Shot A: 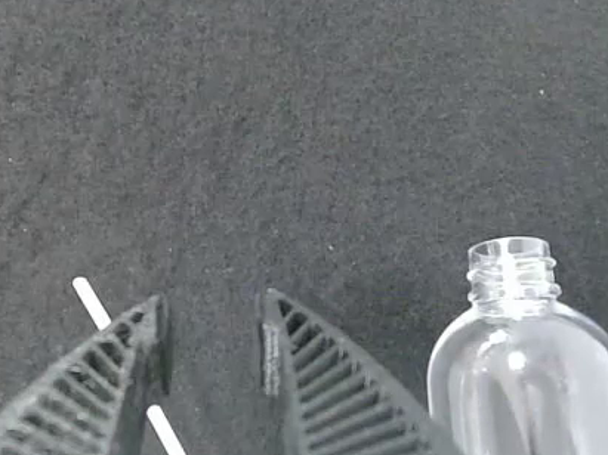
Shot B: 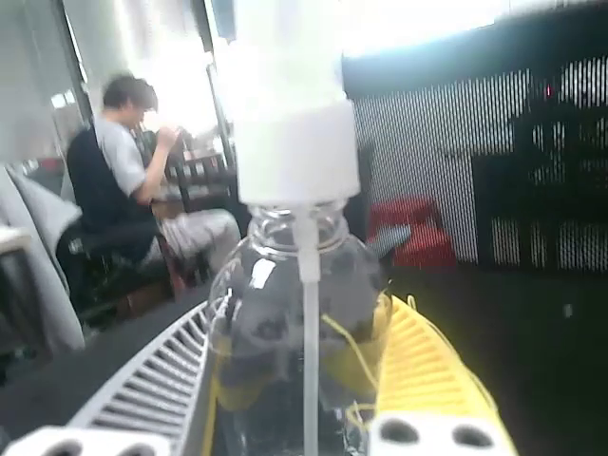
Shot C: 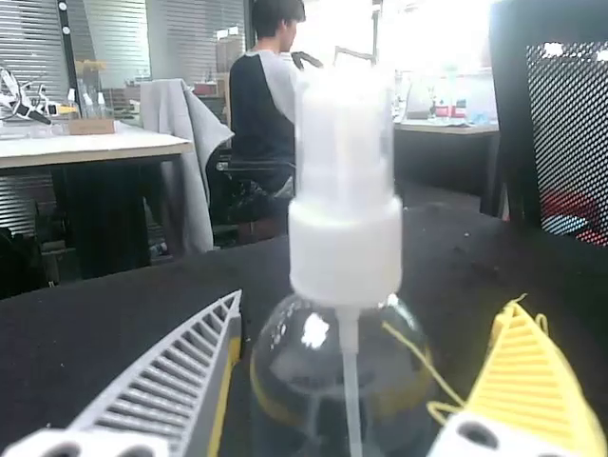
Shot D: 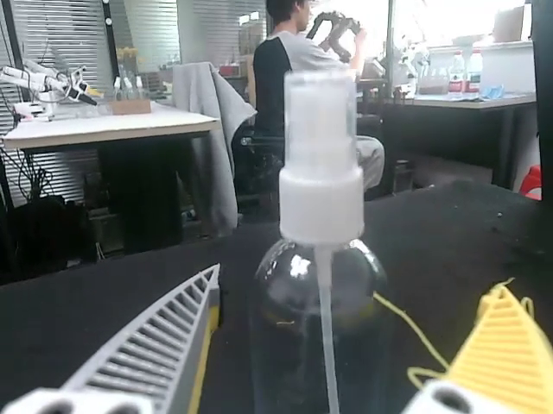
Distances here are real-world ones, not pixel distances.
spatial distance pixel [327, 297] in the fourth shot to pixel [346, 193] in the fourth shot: 0.028m
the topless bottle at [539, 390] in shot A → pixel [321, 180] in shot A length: 0.083m
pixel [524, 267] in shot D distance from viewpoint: 0.297m
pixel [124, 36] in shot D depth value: 2.457m
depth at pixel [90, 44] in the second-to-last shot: 2.422m
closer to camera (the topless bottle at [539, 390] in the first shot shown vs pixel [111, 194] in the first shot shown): The topless bottle at [539, 390] in the first shot shown
